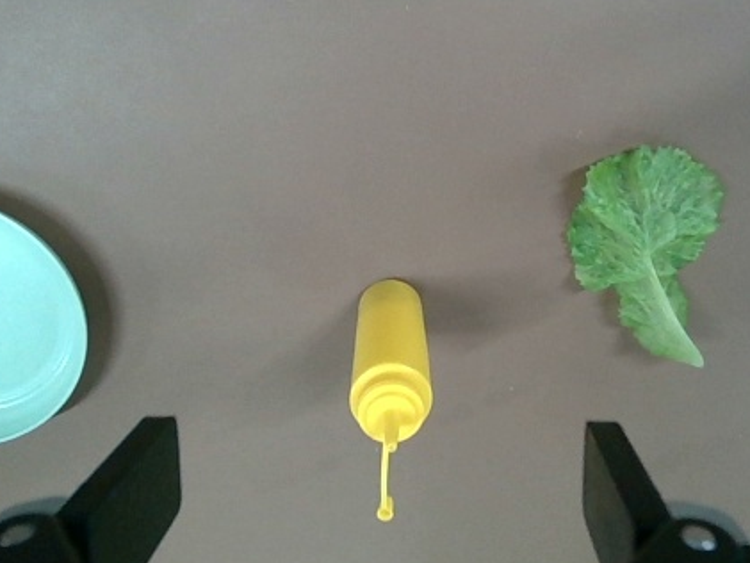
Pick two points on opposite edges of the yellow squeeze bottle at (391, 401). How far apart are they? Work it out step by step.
Actual size ~ 16.2 cm
Endpoints: (391, 280), (391, 517)
Size in the image = 517 - 280 = 237 px
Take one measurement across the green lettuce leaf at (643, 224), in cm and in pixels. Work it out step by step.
Actual size ~ 13.6 cm
Endpoints: (631, 327), (652, 149)
Size in the image = sqrt((652 - 631)**2 + (327 - 149)**2) = 179 px
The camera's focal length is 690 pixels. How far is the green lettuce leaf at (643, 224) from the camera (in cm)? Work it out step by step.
Depth = focal length * actual size / size in the image = 690 * 13.6 / 179 = 52.4 cm
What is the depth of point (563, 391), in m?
0.557
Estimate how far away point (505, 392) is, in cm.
55.4
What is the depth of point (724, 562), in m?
0.099
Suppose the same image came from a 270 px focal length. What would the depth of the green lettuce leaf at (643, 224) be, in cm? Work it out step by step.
Depth = focal length * actual size / size in the image = 270 * 13.6 / 179 = 20.5 cm
